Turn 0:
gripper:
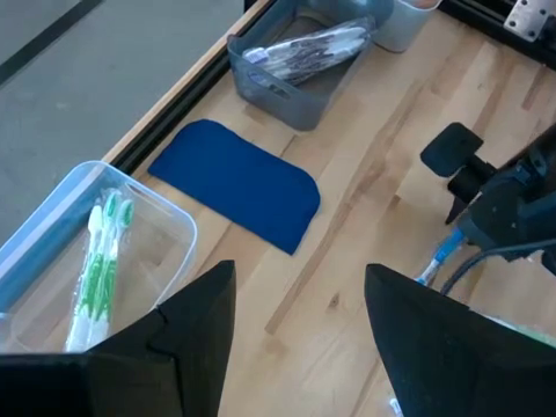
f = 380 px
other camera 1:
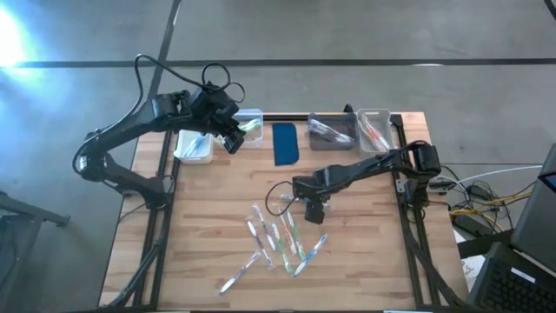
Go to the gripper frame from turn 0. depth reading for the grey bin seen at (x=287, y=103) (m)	0.45
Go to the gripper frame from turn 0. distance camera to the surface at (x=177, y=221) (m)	0.41
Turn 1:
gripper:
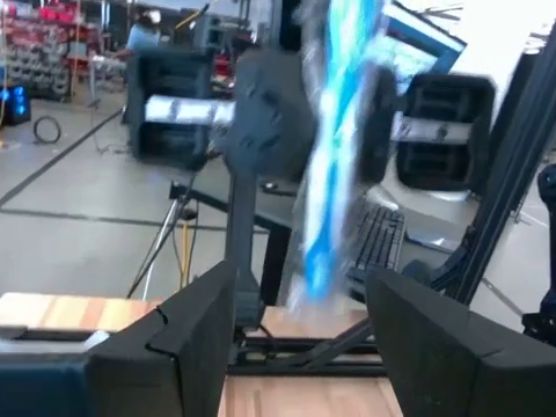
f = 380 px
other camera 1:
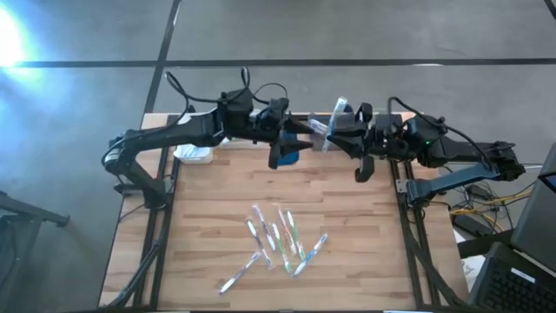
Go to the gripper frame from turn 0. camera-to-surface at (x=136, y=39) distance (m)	1.54
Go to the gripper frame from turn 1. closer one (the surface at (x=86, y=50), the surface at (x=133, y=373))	surface at (x=133, y=373)
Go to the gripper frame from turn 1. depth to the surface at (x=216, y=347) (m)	0.08
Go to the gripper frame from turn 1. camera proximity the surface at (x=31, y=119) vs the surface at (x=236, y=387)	surface at (x=236, y=387)
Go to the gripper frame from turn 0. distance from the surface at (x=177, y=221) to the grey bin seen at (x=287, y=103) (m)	0.19
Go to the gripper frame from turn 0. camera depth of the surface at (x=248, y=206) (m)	0.44
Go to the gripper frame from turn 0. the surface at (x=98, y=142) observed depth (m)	1.35
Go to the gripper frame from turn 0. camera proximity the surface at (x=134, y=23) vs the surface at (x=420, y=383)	surface at (x=420, y=383)
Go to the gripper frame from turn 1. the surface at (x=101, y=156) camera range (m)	3.94
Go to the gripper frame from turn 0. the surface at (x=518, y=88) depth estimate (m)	0.54
